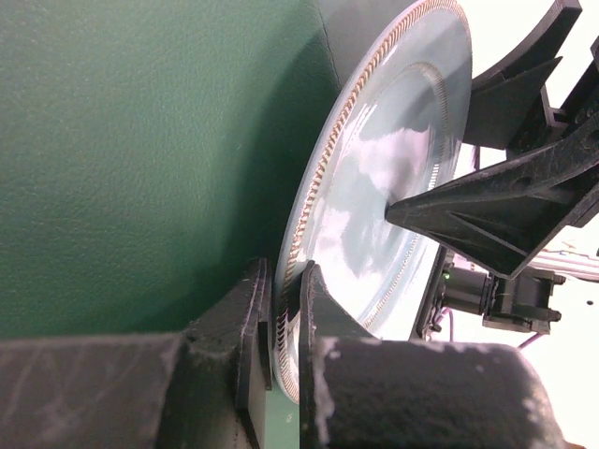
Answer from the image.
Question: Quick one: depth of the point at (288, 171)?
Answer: 0.154 meters

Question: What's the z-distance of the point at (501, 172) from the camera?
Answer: 0.180 meters

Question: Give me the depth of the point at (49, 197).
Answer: 0.078 meters

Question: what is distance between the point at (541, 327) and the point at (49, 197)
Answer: 0.531 meters

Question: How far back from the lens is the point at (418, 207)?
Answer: 0.211 meters

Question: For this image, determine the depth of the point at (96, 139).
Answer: 0.084 meters

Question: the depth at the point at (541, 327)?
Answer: 0.453 meters

